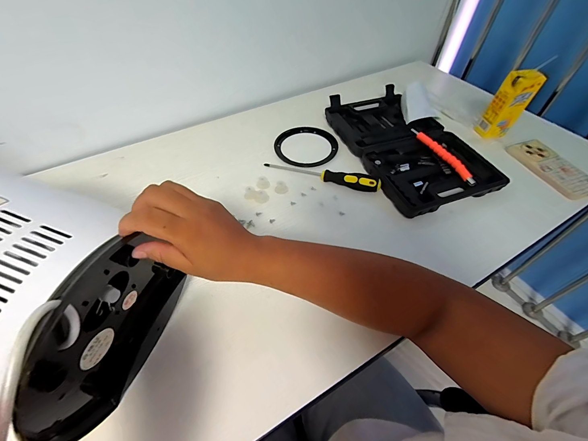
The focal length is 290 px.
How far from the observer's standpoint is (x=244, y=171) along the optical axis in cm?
56.8

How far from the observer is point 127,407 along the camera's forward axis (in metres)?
0.318

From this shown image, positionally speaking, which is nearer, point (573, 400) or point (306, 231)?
point (573, 400)

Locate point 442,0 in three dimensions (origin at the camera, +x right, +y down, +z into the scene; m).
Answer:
(0.454, -0.675, 0.876)

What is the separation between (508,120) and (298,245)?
25.09 inches

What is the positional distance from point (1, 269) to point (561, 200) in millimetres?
804

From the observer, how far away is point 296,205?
50.9cm

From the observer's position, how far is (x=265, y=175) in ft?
1.825

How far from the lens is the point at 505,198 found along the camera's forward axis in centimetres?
63.4

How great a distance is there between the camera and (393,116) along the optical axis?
68.8 cm

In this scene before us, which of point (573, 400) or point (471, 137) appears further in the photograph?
point (471, 137)

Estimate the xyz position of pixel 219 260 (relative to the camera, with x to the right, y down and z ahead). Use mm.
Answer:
(-67, 36, 258)

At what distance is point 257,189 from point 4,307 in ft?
1.251

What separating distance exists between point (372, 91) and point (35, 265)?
82.8 centimetres

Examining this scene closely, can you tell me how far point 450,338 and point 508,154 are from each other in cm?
52.2

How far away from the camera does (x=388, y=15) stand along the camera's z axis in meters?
1.054

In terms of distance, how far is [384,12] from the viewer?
1.071m

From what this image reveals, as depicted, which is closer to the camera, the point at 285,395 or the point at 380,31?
the point at 285,395

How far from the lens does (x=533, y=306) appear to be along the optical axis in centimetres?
105.3

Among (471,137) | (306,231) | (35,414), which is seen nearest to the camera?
(35,414)

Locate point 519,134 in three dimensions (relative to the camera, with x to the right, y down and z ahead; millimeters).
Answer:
(631, -241, 802)

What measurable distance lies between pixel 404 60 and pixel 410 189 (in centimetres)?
81.5

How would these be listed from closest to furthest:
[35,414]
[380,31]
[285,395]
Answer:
[35,414] < [285,395] < [380,31]
